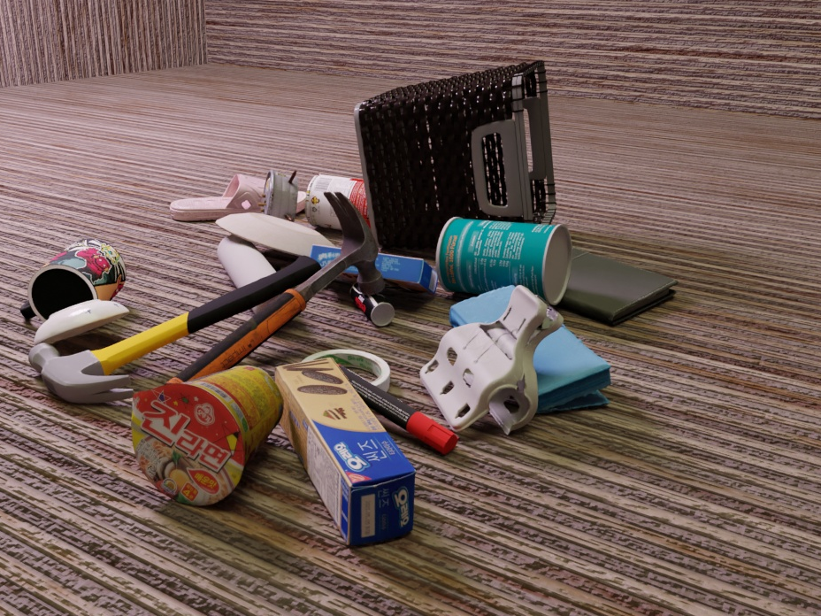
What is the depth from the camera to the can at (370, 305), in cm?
99.9
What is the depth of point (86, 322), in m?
0.871
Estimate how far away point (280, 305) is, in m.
0.851
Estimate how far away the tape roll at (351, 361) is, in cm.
83.1
